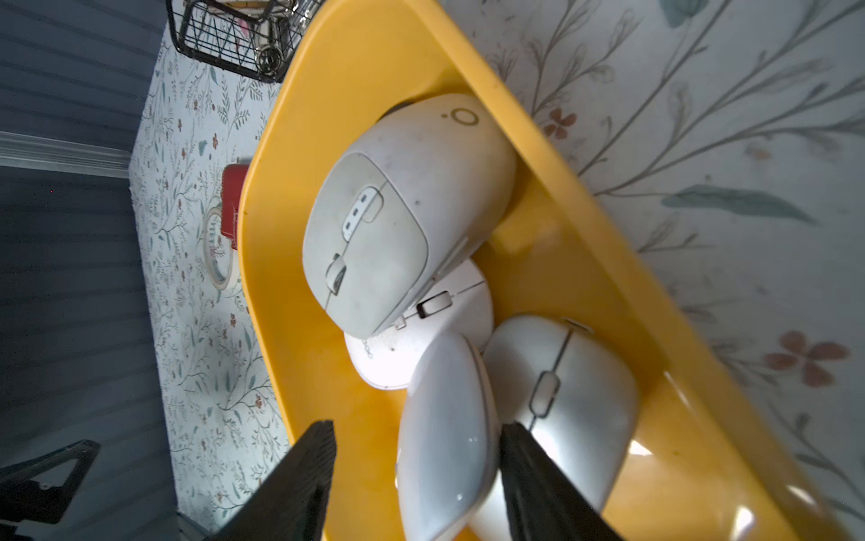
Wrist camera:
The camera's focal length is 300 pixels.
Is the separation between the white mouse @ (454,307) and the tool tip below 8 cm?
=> yes
